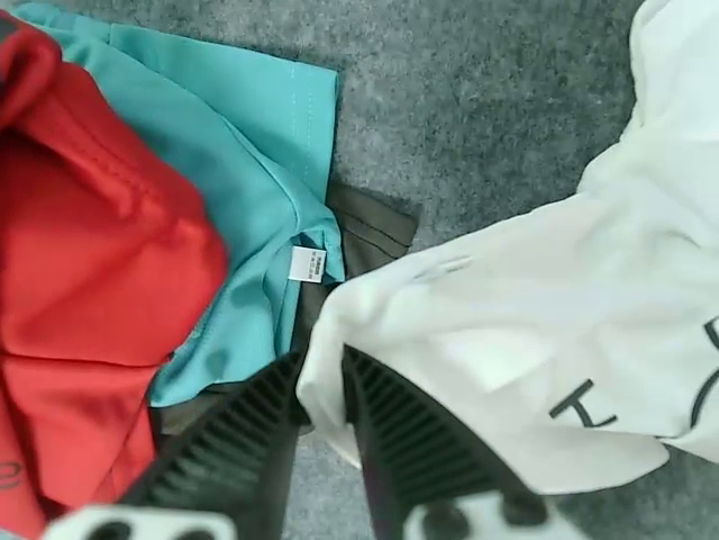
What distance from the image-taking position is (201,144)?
186mm

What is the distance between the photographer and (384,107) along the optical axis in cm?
20.8

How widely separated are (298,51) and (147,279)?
0.112 meters

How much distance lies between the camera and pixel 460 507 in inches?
2.97

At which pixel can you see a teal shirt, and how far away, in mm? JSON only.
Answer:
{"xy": [246, 145], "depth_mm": 195}

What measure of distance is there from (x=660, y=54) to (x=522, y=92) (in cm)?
4.8

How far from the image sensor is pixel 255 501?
82mm

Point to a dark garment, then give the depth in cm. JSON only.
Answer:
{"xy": [378, 226], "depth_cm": 21.1}

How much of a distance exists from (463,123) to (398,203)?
0.041m

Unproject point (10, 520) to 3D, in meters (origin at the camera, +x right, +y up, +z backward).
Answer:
(-0.116, -0.083, -0.168)

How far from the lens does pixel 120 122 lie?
0.515 feet

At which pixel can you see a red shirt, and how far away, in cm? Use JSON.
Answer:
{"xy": [90, 258], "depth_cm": 14.4}

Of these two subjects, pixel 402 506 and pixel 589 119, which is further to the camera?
pixel 589 119

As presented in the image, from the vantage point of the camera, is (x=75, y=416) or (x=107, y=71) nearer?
(x=75, y=416)

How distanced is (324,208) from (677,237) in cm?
12.8

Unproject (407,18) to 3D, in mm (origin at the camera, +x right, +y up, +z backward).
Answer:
(20, 100, -201)

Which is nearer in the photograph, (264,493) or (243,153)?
(264,493)

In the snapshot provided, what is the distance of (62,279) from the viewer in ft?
0.464

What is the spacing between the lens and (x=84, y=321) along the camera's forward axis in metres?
0.149

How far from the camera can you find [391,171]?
0.213 m
